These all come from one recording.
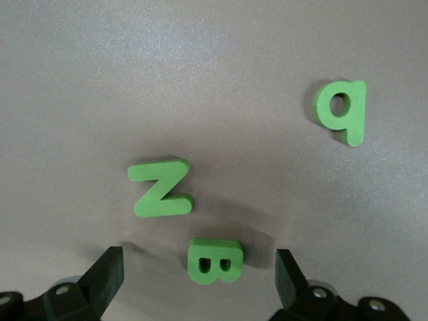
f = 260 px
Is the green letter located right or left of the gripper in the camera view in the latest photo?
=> right
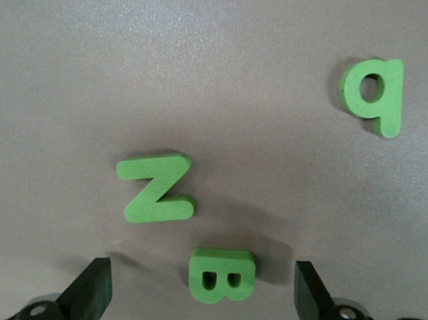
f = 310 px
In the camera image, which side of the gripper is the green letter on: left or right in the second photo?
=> right
